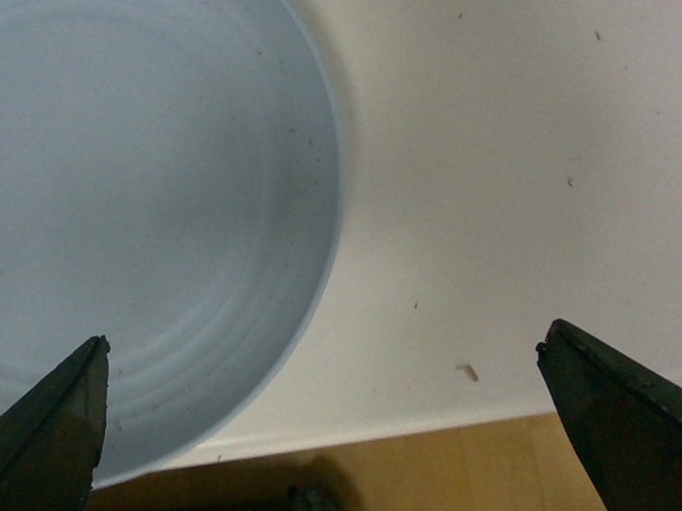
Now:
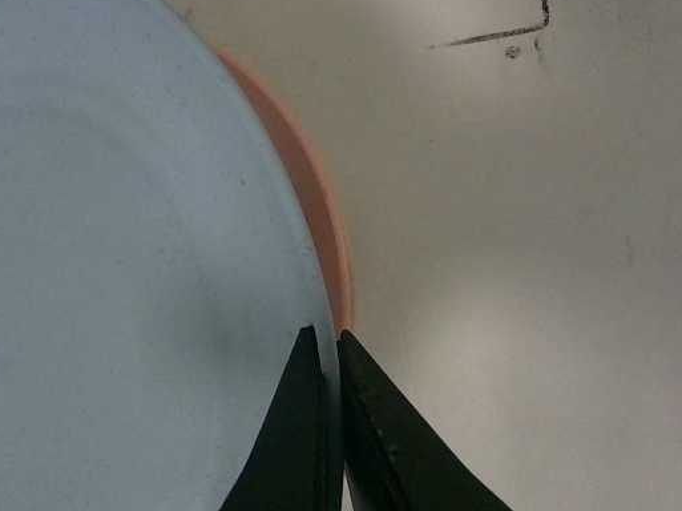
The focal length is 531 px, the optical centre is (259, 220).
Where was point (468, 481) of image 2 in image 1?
on the gripper
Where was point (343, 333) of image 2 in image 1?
on the gripper
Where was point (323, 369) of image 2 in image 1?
on the gripper
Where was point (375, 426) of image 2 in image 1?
on the gripper
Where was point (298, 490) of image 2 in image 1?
on the gripper
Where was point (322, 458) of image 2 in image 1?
on the gripper
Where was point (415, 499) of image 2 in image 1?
on the gripper
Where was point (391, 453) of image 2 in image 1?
on the gripper
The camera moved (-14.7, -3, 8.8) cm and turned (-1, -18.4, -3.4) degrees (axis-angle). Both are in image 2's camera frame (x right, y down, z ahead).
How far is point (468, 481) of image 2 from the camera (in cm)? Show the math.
Same point in image 1: it moves with the camera, so can't triangulate
Depth ≈ 6.4 cm
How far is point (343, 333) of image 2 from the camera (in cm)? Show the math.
Same point in image 1: it moves with the camera, so can't triangulate
Depth ≈ 9.3 cm
